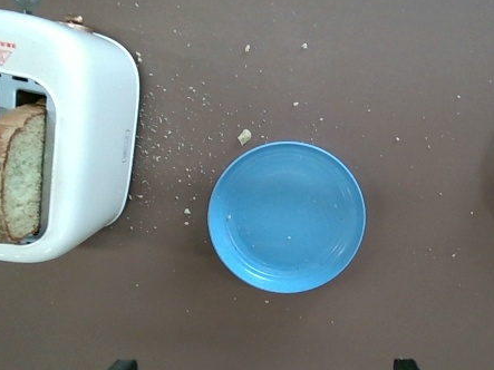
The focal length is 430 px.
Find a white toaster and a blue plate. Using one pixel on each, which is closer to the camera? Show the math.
White toaster: at (21, 56), depth ≈ 35.7 cm
Blue plate: at (287, 206), depth ≈ 56.4 cm
Compare the depths: 35.7 < 56.4
Closer: white toaster
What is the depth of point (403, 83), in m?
0.54
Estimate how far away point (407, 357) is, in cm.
63.3
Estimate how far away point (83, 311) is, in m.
0.59
